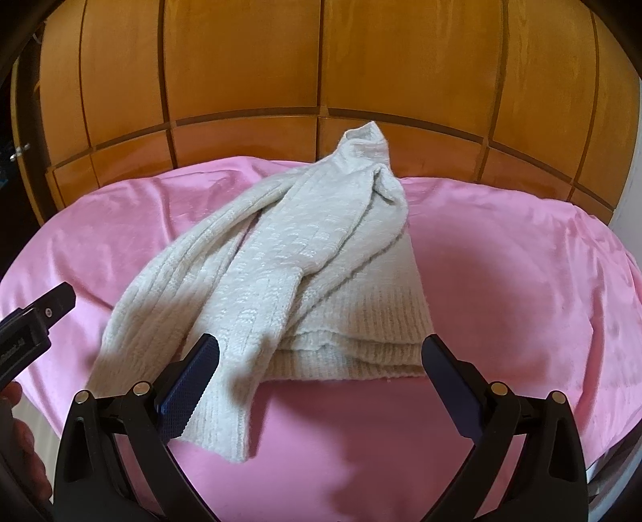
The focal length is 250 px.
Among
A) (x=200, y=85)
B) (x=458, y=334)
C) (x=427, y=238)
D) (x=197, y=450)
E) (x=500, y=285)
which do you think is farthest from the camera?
(x=200, y=85)

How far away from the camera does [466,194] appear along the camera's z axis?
1.423 ft

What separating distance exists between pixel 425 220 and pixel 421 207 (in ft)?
0.14

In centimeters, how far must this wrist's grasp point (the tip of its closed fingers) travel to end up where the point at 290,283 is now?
7.1

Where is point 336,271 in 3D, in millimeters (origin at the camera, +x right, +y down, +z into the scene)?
(15, 6, 243)

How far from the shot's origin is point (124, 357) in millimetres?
161

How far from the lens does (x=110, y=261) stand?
0.28 metres

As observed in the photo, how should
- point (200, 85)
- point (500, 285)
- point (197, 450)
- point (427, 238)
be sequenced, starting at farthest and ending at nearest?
point (200, 85), point (427, 238), point (500, 285), point (197, 450)

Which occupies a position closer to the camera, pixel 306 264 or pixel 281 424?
pixel 281 424

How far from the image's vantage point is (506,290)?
0.26m

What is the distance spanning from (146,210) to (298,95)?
0.38 metres

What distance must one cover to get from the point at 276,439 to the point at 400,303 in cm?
15.9

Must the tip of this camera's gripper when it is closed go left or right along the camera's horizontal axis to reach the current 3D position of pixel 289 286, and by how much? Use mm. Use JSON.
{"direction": "left", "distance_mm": 25}

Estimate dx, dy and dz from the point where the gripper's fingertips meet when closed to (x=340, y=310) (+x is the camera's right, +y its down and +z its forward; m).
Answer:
(0.015, 0.003, 0.082)

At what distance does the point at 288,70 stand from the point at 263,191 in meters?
0.29

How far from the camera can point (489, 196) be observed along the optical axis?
432 millimetres

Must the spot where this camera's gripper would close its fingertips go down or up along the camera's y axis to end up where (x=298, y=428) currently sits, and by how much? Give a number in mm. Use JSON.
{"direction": "down", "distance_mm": 85}

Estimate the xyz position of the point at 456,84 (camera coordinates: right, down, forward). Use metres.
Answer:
(0.281, -0.377, 0.351)

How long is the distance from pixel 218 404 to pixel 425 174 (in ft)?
1.87

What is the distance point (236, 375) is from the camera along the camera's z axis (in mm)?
156

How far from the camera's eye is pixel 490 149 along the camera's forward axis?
428mm

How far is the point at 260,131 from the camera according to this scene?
481mm

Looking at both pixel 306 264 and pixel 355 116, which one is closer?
pixel 306 264

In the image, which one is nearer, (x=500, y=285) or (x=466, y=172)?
(x=500, y=285)

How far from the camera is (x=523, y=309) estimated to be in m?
0.24

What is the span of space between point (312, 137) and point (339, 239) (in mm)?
328

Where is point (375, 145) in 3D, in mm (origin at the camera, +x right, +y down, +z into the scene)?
(107, -235, 436)
